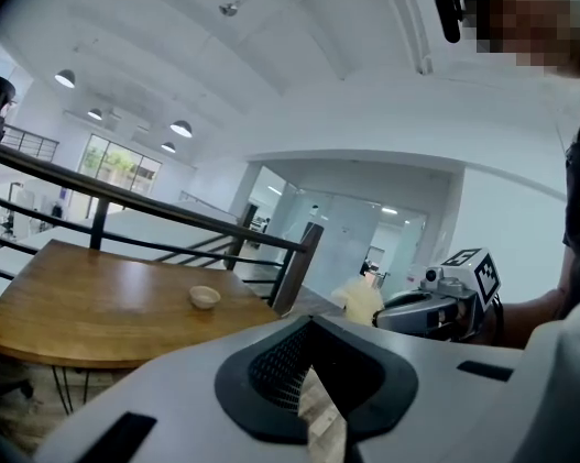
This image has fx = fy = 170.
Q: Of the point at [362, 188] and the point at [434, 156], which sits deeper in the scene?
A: Seen from the camera, of the point at [362, 188] and the point at [434, 156] the further one is the point at [362, 188].
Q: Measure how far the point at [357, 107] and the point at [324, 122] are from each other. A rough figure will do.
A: The distance from the point at [357, 107] to the point at [324, 122] is 0.5 metres.
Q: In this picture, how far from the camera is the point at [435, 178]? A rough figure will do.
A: The point at [435, 178] lies at roughly 2.4 metres from the camera.
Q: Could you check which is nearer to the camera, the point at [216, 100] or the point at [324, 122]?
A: When the point at [216, 100] and the point at [324, 122] are compared by distance to the camera, the closer is the point at [324, 122].
